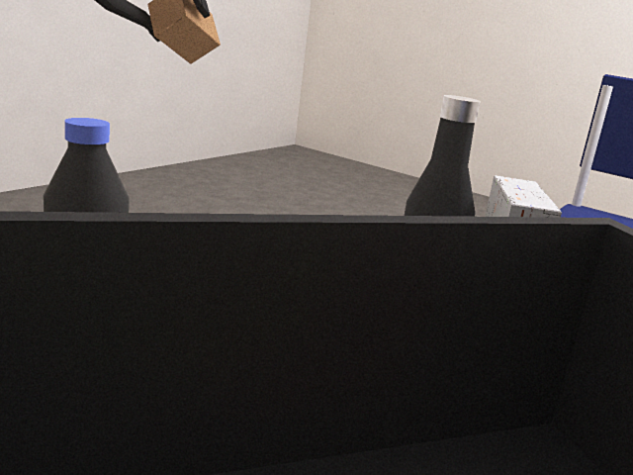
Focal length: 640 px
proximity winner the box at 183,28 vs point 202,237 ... point 202,237
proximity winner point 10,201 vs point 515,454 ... point 515,454
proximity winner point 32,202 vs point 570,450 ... point 570,450
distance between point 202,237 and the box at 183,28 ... 0.483 m
